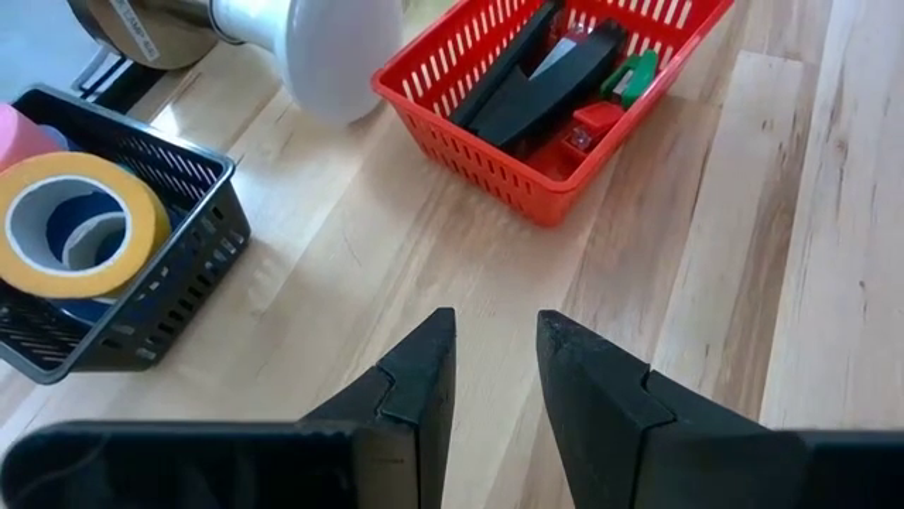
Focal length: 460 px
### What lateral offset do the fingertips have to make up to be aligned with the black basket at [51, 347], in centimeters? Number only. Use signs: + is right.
-18.7

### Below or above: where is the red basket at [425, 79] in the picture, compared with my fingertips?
above

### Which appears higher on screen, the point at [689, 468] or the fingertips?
the fingertips

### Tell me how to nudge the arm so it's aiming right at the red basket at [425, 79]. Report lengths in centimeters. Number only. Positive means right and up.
(-2.7, 6.2)

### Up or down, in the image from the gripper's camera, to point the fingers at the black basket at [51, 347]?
down

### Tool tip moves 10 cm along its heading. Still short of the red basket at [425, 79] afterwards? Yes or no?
yes

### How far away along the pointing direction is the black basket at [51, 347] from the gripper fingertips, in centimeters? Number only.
7.5

